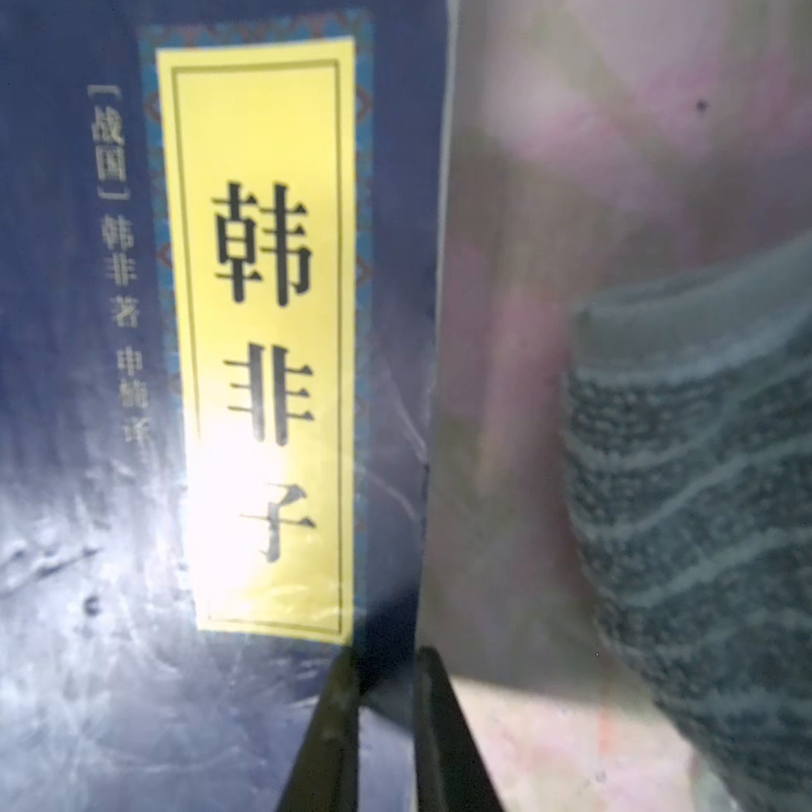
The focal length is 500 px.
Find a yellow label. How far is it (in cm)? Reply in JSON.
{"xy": [256, 105], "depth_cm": 7.0}
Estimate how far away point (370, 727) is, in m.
0.092
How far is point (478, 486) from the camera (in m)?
0.088
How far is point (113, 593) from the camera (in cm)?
9.2
